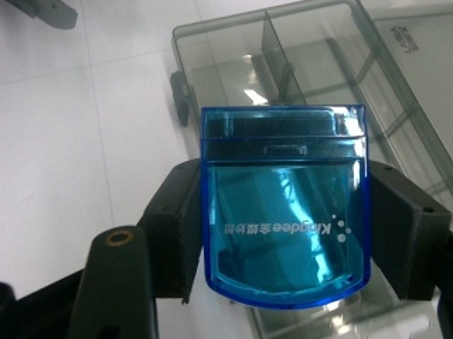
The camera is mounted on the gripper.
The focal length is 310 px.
<question>width check, the blue case vs 2.5 centimeters: is it wider
Answer yes or no.</question>
<answer>Yes</answer>
